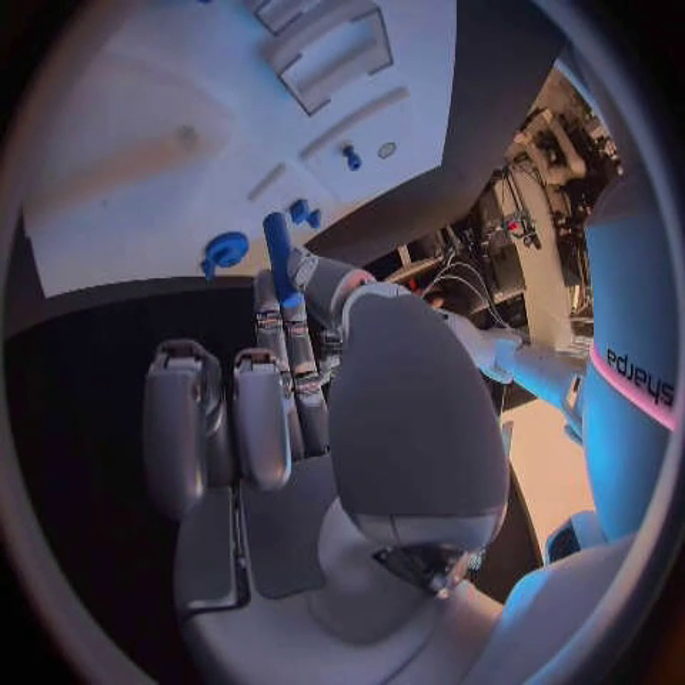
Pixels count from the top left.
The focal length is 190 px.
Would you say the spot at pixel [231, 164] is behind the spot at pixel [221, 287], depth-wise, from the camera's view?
No.
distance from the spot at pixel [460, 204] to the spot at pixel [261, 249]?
520mm.
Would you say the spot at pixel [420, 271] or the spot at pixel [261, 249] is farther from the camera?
The spot at pixel [420, 271].
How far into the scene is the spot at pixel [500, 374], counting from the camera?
386mm.
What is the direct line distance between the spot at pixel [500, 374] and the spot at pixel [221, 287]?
689mm.
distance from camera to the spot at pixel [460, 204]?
422mm.
